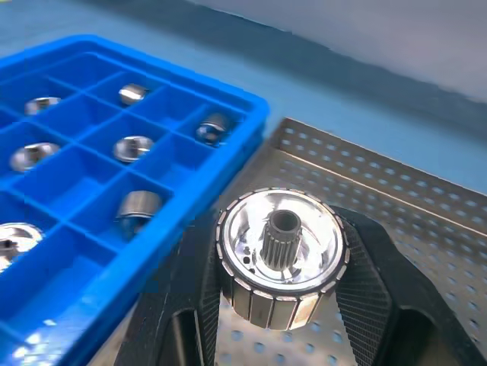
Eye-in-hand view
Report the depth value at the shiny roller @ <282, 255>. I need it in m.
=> 0.074 meters
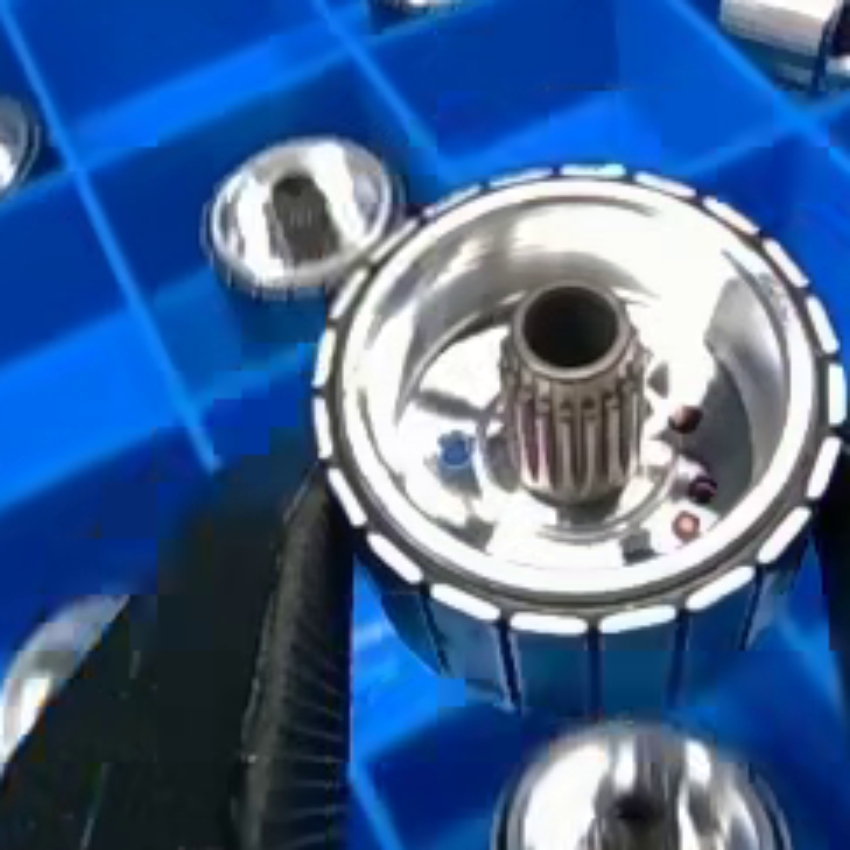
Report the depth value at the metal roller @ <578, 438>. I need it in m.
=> 0.095 meters
